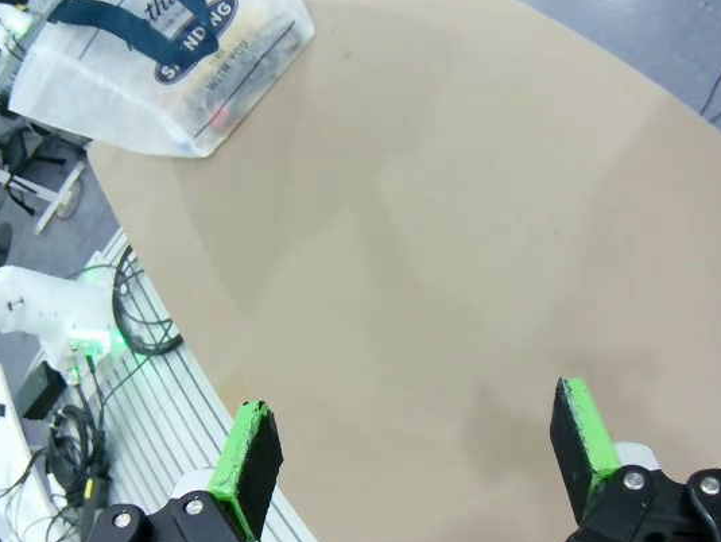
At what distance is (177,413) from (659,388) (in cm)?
66.8

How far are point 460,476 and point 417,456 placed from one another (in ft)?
0.15

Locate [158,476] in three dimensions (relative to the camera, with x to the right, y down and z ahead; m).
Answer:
(-0.327, 0.331, 0.702)

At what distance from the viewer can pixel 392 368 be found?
48.3cm

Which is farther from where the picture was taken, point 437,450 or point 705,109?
point 705,109

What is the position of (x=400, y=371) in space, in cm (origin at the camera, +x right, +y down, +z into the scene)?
(4.0, 9.9, 47.8)

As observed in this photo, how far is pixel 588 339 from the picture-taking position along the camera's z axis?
1.355 feet

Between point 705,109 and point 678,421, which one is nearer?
point 678,421

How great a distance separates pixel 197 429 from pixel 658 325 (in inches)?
24.90

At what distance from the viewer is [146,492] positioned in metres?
0.70

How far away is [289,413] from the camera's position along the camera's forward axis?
516 mm

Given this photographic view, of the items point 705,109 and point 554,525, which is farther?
point 705,109

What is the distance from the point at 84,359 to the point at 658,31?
1942mm

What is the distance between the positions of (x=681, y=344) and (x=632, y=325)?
0.05 m

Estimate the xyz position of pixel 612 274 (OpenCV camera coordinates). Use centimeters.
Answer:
(23.6, 0.1, 42.0)

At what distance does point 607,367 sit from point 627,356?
0.070ft

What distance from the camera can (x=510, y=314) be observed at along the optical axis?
0.45 metres

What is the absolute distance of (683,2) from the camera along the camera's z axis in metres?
1.33

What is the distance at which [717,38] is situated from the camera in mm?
1238

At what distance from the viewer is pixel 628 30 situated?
1402mm

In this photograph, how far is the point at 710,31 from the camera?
4.120ft
